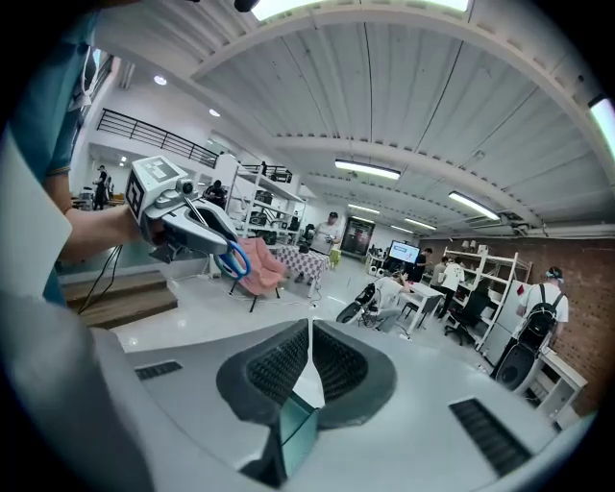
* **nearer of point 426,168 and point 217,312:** point 217,312
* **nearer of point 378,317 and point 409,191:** point 378,317
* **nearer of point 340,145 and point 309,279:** point 340,145
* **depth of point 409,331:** 7.4 feet
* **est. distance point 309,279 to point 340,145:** 11.1 feet
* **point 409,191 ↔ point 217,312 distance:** 18.2 feet
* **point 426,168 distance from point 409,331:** 10.5 feet
